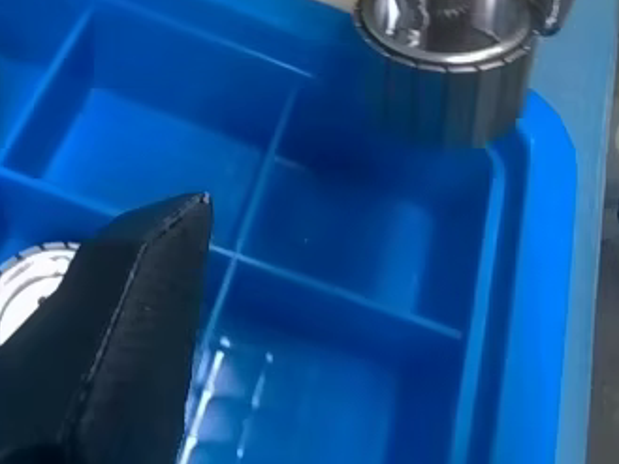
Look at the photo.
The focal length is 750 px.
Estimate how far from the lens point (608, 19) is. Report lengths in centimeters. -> 29.7 cm
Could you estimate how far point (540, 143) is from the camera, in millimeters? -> 177 mm
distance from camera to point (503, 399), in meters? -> 0.151 m
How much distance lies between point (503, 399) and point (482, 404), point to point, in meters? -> 0.008 m
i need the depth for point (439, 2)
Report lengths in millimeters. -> 144 mm
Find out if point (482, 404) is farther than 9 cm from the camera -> yes
